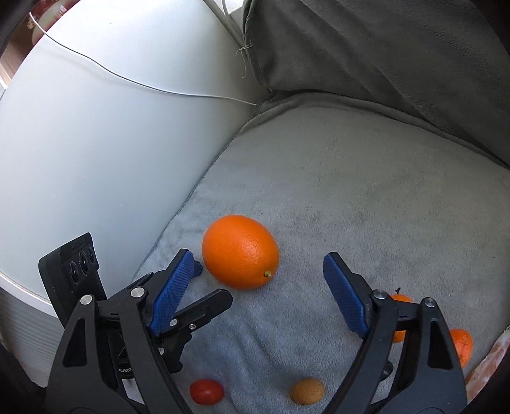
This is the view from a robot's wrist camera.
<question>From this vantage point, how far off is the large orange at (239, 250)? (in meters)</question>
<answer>0.147</answer>
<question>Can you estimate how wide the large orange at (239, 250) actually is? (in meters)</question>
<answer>0.068</answer>
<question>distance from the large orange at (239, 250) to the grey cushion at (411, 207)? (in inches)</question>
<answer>6.0</answer>
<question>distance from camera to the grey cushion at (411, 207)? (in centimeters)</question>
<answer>13.2</answer>
